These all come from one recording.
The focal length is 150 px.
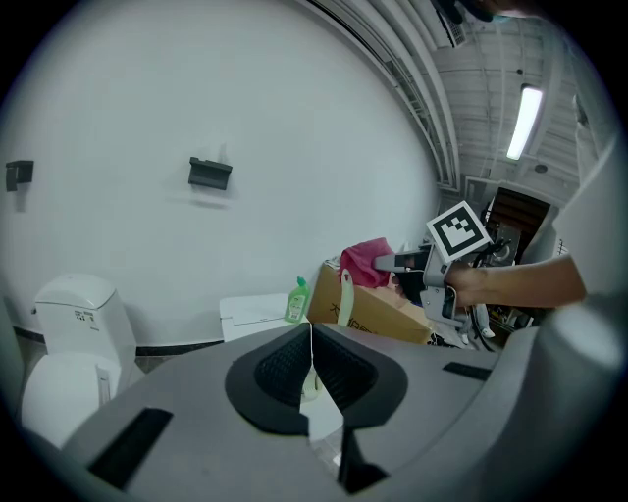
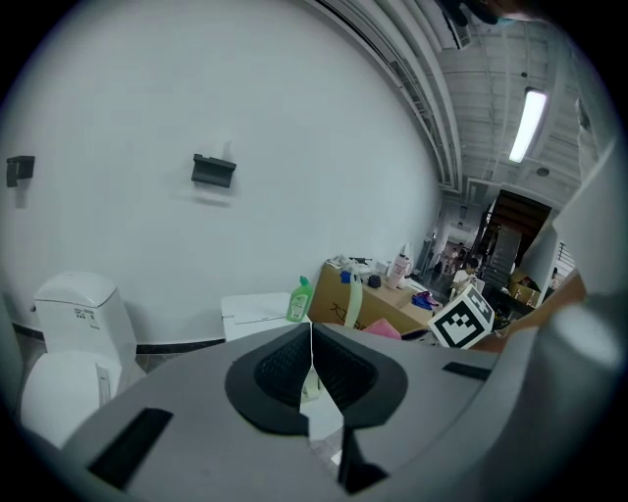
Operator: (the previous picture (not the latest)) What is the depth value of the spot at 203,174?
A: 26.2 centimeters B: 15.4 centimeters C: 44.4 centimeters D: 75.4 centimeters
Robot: C
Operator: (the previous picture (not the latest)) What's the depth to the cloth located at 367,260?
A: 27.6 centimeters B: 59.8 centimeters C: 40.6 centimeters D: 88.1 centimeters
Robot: A
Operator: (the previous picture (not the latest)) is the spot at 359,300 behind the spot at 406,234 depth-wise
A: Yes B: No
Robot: B
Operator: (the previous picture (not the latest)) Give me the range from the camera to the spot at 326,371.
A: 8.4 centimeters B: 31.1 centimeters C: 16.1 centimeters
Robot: A
